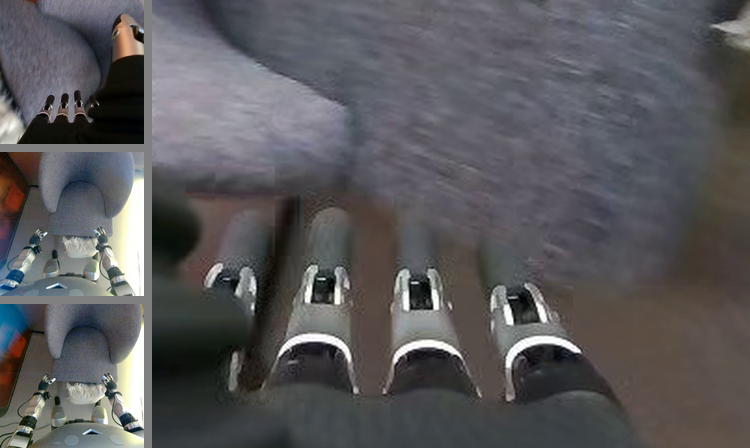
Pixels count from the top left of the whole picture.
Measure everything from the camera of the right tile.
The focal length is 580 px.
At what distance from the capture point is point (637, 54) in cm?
33.2

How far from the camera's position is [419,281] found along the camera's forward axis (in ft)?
0.500

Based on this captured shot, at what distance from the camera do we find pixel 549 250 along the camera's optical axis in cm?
36.8

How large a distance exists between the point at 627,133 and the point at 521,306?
0.758 ft

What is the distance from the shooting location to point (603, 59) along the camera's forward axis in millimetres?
338

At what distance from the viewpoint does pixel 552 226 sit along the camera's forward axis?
0.363 meters

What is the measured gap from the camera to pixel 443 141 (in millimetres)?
402

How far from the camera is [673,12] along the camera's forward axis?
1.075 feet

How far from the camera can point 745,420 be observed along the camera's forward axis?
27.16 inches

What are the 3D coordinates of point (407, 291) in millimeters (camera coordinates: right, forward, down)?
(-11, 148, 16)

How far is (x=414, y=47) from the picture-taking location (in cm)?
41.3

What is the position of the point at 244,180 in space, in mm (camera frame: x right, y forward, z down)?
(-147, 400, -29)

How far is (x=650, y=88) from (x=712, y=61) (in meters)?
0.037

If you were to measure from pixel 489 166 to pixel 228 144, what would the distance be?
0.595 ft

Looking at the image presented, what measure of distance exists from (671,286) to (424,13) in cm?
45.8

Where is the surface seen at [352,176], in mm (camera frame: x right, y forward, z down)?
(-79, 463, -37)

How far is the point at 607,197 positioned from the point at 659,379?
1.445 ft
